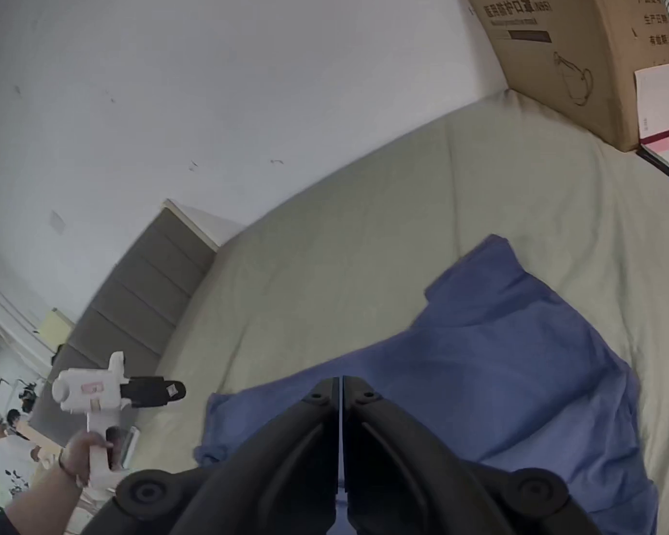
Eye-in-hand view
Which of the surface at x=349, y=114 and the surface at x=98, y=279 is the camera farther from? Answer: The surface at x=98, y=279
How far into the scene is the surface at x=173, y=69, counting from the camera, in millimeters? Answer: Roughly 771 mm
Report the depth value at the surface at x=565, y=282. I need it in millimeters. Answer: Roughly 265 mm
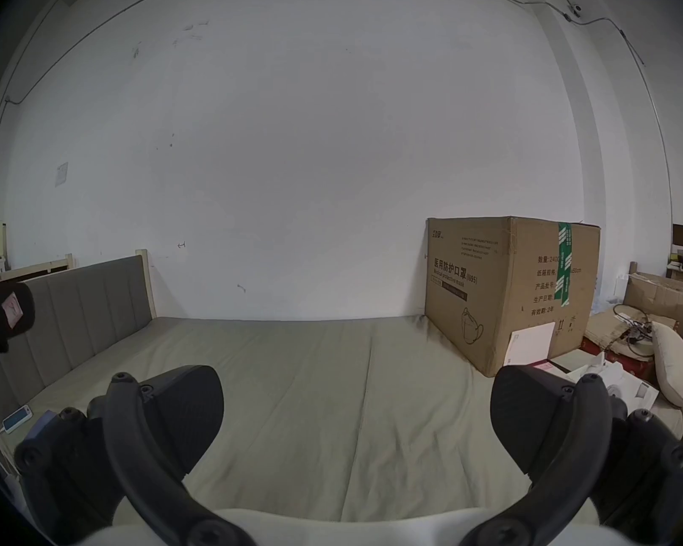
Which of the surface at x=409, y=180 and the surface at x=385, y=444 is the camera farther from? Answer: The surface at x=409, y=180
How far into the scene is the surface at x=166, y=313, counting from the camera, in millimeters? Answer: Roughly 1144 mm
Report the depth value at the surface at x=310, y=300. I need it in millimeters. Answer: Roughly 1167 mm
